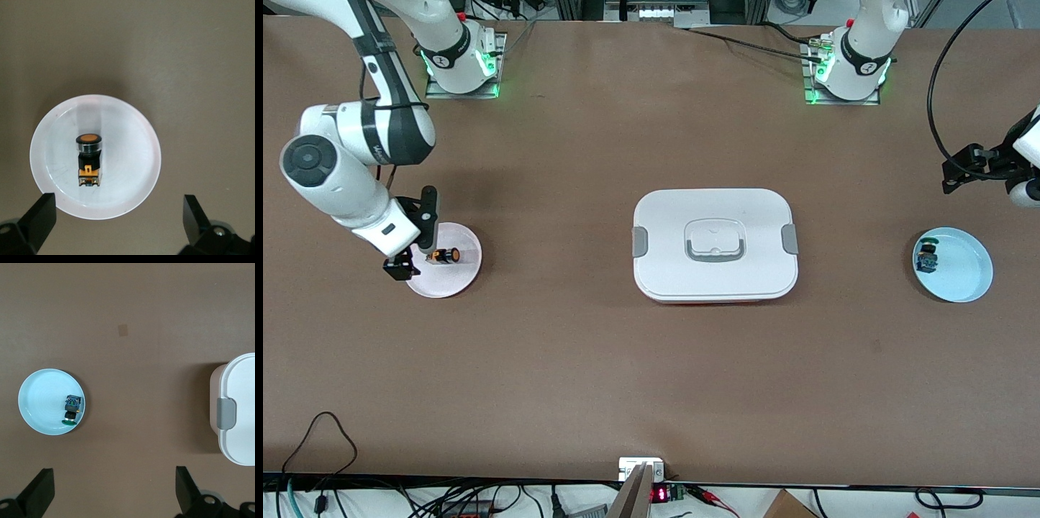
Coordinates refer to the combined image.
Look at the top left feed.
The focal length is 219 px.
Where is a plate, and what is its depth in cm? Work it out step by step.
Pixel: (129, 153)
Endpoints: (49, 111), (141, 202)
Span in the image = sqrt((141 - 49)**2 + (202 - 111)**2) = 129 px
Actual span ~ 18.6 cm
Distance = focal length * actual span / span in the image = 219 * 18.6 / 129 = 31.6 cm
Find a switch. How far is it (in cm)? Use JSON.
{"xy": [88, 153], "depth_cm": 28.5}
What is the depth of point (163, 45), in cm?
30.1
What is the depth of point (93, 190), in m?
0.330
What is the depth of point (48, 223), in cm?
13.7
